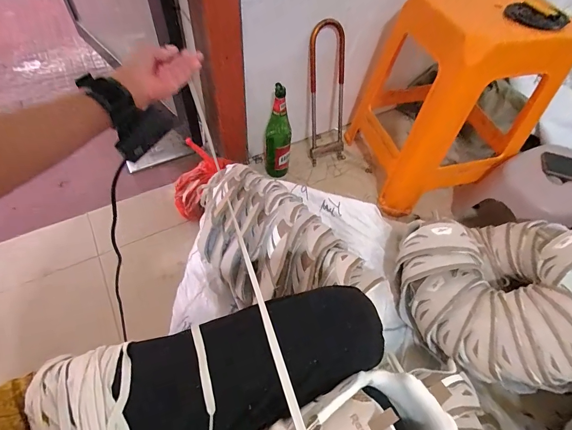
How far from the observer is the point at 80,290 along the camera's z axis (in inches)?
29.08

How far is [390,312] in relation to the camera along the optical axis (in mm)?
671

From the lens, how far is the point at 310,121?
108.5cm

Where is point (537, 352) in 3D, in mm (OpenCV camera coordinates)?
(412, 225, 536)

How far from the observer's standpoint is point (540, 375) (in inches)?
20.89

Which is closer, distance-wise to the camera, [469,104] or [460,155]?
[469,104]

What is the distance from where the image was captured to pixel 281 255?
0.602 meters

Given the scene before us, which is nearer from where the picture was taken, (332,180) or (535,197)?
(535,197)

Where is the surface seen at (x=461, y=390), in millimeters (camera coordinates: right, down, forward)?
(293, 292, 545)

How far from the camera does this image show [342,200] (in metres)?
0.768

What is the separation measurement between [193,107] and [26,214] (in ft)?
1.735

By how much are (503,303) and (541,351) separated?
89 mm

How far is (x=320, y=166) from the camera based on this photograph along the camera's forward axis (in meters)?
1.036

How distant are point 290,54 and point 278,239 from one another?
60.1 centimetres

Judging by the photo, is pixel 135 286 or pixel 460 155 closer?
pixel 135 286

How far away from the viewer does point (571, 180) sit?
0.797 meters

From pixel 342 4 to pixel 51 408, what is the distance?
110.4cm

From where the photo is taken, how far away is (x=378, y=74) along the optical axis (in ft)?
2.959

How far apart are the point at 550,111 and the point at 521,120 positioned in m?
0.416

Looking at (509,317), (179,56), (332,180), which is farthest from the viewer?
(332,180)

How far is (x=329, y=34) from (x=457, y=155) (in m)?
0.608

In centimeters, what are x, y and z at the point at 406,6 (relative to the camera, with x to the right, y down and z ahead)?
(29.0, -50.0, 78.6)

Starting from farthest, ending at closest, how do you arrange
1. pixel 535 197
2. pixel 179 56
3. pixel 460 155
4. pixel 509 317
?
1. pixel 460 155
2. pixel 535 197
3. pixel 509 317
4. pixel 179 56
